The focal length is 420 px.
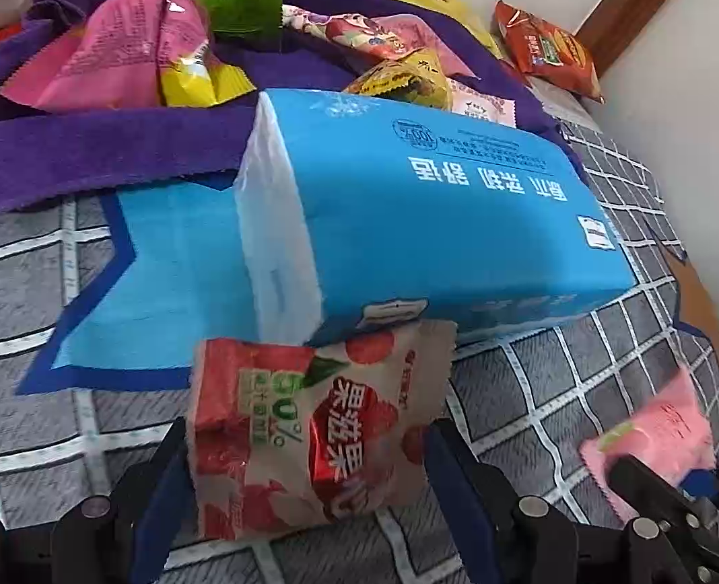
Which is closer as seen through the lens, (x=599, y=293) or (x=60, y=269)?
(x=60, y=269)

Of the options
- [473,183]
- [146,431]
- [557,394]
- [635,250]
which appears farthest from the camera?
[635,250]

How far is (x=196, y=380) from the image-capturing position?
0.091 m

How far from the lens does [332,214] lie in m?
0.103

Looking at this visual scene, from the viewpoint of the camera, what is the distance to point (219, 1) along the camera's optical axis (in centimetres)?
17.7

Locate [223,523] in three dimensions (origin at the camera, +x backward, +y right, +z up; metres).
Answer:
(-0.095, -0.036, -0.063)

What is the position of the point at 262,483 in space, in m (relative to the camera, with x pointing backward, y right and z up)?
(-0.095, -0.024, -0.048)

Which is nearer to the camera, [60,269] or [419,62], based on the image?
[60,269]

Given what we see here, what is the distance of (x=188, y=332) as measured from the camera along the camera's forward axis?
13.0cm

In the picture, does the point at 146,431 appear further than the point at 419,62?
No

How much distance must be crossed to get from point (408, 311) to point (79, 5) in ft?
0.930

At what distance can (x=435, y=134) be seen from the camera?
13.5 cm

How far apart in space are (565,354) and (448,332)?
0.120 m

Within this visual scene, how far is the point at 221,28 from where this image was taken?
196 mm

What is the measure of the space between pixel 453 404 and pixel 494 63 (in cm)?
28.1

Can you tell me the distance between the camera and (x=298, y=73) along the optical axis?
225mm

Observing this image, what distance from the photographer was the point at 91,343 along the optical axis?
0.371 ft

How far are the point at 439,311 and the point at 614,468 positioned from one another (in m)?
0.121

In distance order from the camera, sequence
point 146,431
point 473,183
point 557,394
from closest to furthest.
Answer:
point 146,431
point 473,183
point 557,394

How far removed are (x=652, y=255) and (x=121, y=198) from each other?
0.401 metres

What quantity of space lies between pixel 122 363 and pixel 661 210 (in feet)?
1.794

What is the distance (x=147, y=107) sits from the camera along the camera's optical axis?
13.1 centimetres

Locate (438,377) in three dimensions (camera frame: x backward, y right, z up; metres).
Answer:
(-0.113, 0.022, -0.023)
